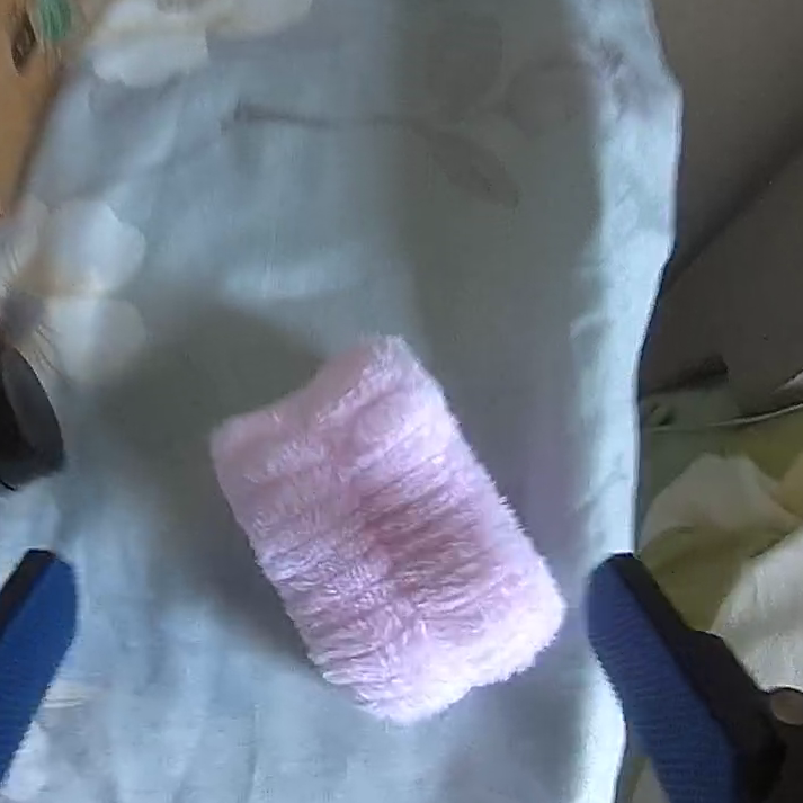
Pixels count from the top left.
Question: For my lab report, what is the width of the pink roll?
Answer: 0.049 meters

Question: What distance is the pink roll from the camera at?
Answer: 0.130 meters

